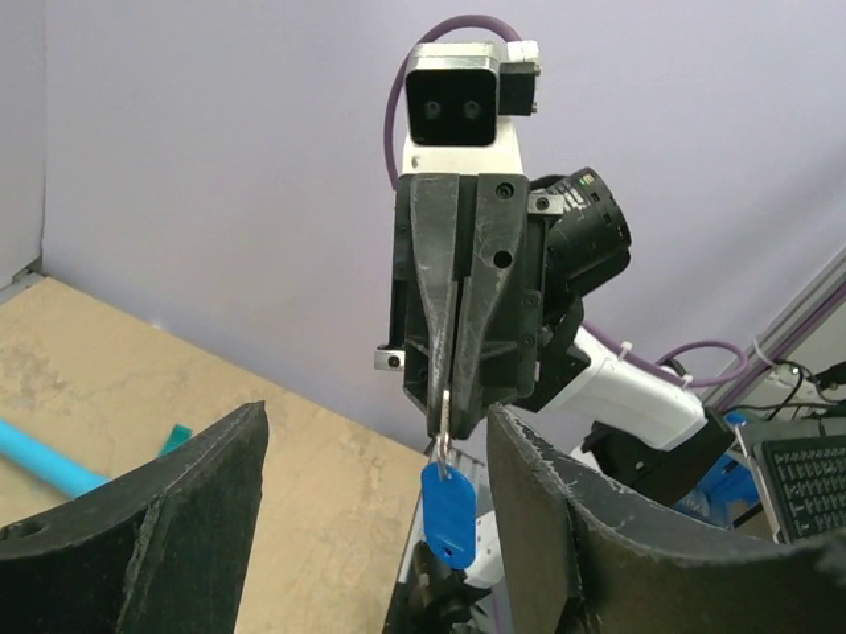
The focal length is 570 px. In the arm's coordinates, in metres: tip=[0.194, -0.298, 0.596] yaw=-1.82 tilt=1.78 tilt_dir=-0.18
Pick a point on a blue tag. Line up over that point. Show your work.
Blue tag: at (446, 494)
Spot straight below the gripper: below the image
Offset right in the image: about 0.039 m
Offset up in the image: about 0.015 m
Image right, in the arm's axes = (cos(yaw), sin(yaw)) = (cos(-1.82), sin(-1.82)) = (-0.247, -0.969)
Image up, in the arm's axes = (-sin(yaw), cos(yaw)) = (0.969, -0.247)
Move = offset right * image right + offset up * image up = 0.039 * (-0.247, -0.969) + 0.015 * (0.969, -0.247) = (0.005, -0.041) m
New position = tip + move = (0.194, -0.298) + (0.005, -0.041) = (0.199, -0.339) m
Distance to move = sqrt(0.005^2 + (-0.041)^2) = 0.041 m
Lined up already (within 0.02 m)? 0.041 >= 0.02, so no
